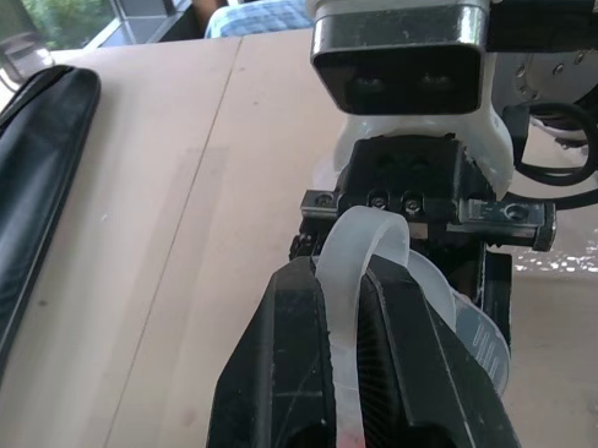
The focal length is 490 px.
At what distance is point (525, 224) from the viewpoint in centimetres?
14.9

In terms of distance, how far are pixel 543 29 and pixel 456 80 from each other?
23 millimetres

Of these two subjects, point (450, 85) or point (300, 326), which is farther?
point (450, 85)

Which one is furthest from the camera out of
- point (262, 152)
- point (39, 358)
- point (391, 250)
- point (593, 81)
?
point (262, 152)

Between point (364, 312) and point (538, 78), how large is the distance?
189mm

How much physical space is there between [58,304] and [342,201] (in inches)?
10.89

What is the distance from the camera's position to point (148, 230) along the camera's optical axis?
0.392m

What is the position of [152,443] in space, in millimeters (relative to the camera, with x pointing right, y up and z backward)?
(-84, -127, -268)

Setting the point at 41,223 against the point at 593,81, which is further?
the point at 41,223

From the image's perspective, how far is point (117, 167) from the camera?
45.4 centimetres

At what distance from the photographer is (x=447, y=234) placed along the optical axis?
140mm

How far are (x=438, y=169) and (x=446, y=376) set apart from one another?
0.338 feet

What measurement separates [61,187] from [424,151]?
35.5 cm

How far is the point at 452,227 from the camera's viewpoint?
0.139 metres

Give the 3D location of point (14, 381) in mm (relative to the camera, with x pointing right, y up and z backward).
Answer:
(-183, -101, -297)

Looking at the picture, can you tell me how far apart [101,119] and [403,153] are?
44.5cm

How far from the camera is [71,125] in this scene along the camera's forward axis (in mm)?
477

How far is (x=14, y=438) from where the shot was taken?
0.270 m

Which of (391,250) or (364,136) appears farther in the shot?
(364,136)

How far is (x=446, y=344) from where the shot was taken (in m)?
0.067

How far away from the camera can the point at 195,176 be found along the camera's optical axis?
43.9 cm

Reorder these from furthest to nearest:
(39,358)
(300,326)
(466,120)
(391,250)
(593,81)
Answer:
(39,358)
(593,81)
(466,120)
(391,250)
(300,326)

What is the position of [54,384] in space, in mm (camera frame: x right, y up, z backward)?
(-155, -103, -296)
